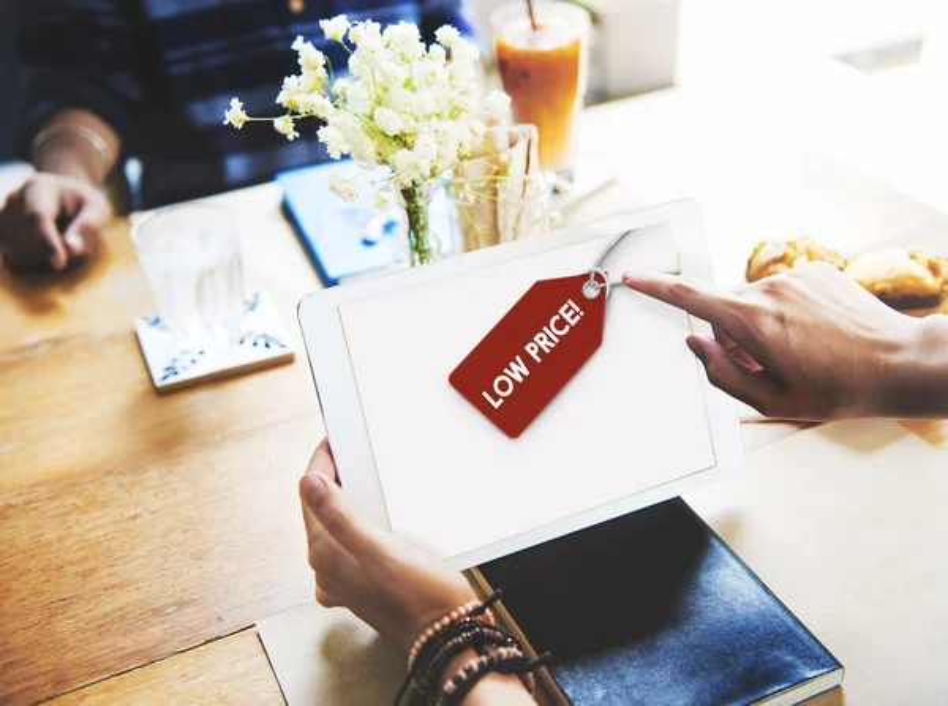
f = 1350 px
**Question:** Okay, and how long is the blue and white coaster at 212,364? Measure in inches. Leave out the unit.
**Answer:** 4

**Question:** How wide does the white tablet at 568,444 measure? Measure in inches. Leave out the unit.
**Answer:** 8

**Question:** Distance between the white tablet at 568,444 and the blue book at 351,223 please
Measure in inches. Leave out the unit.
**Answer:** 14

